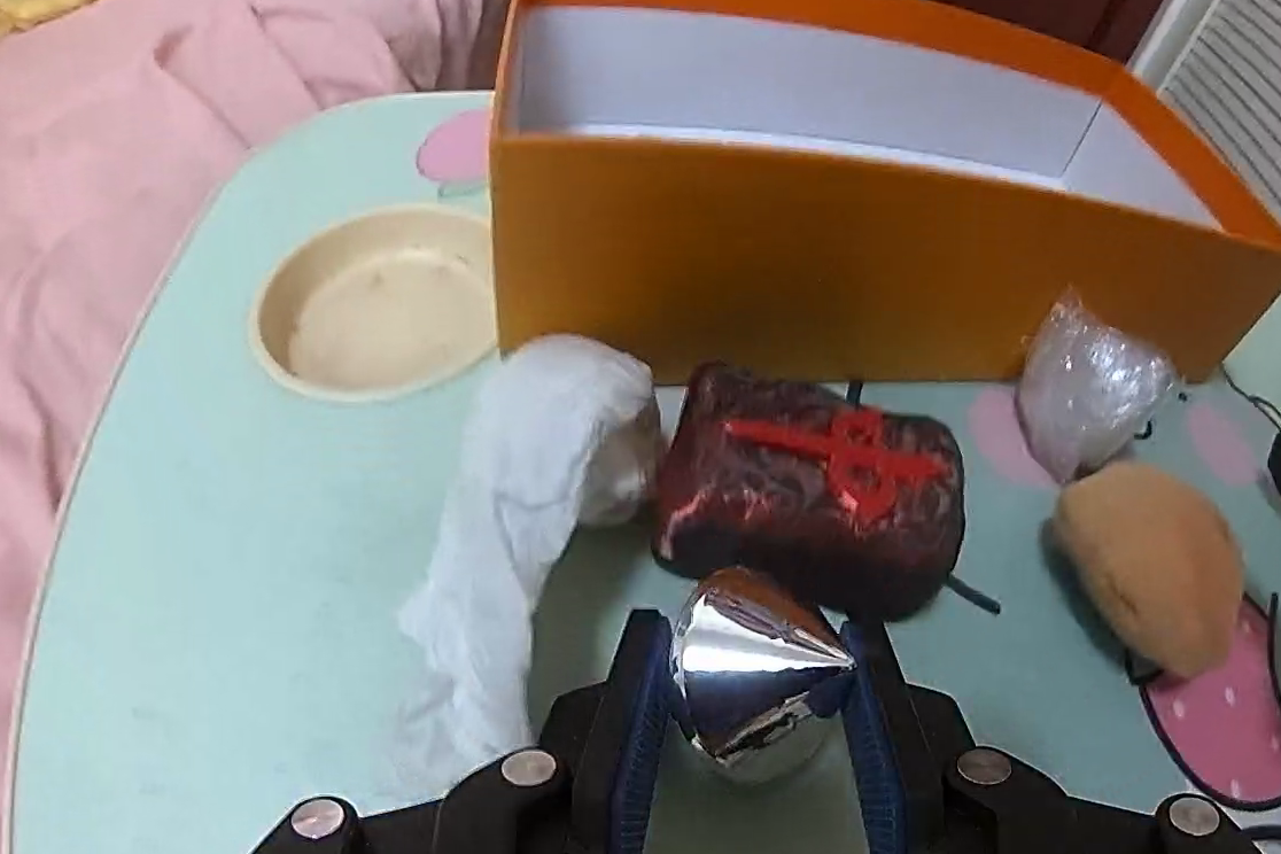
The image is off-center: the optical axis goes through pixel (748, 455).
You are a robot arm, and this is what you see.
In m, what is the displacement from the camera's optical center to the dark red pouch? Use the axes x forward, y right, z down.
(0.124, 0.011, 0.004)
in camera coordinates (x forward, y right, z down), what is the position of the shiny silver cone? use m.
(0.100, -0.001, 0.037)
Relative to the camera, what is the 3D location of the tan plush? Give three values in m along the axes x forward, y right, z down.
(0.136, 0.091, 0.023)
